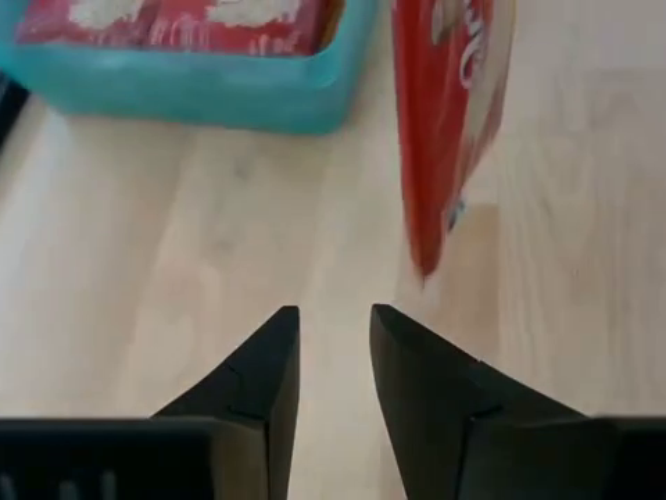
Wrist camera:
(1) Range to the basket seen at (182,84) in cm?
Solution: 25.5 centimeters
(2) Depth-wise, point (529,78) or the bag seen at (444,127): which comes first?
Solution: The bag seen at (444,127)
(3) How far is it from the bag seen at (444,127) over to point (358,400) in cm?
Solution: 13.1 centimeters
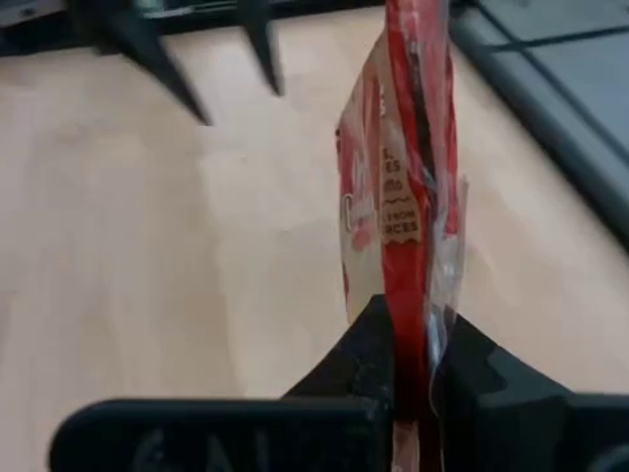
(4) Range to the packet seen at (406,197) in cm?
Solution: 8.1 centimeters
(5) Depth-wise, point (532,337) or point (278,211): which comes first?
Solution: Point (532,337)
(6) How far is it from point (165,315) over to the packet seen at (406,197) in cm?
Solution: 25.3 centimeters
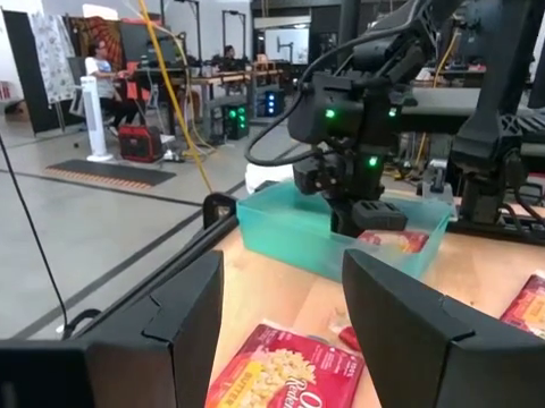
(7) Range to the bag seen at (288,368) in cm?
Solution: 31.3 centimeters
(8) Depth-wise, point (116,115) or point (393,32): which comes first?
Solution: Point (393,32)
(9) How far is it from the bag seen at (288,368) over to point (14,44) in cm?
Solution: 572.1 centimeters
